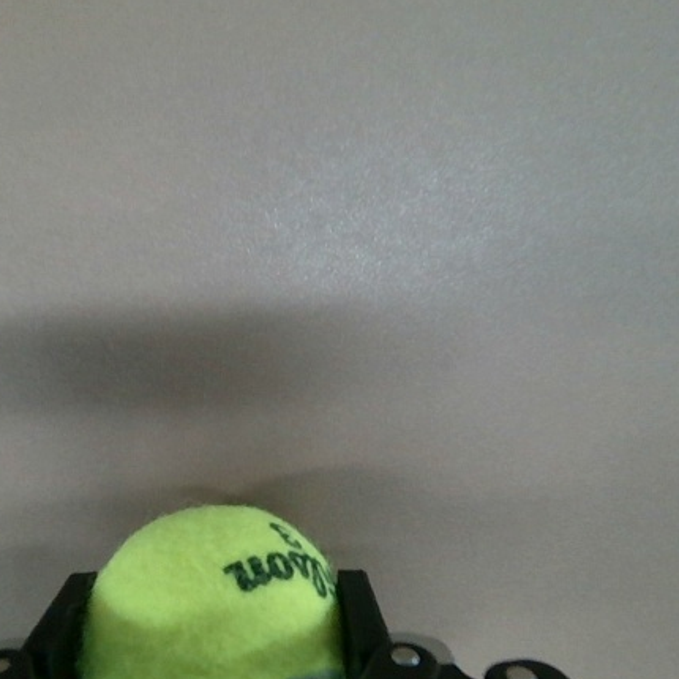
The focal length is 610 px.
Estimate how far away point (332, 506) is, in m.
0.177
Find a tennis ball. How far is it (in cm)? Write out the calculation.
Location: (213, 632)
Edges: (84, 628), (340, 628)
Span in the image = 340 − 84 = 256 px
True span ≈ 5.5 cm
Depth = focal length × true span ÷ span in the image = 610 × 5.5 ÷ 256 = 13.1 cm
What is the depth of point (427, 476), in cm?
17.5
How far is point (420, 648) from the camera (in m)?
0.114
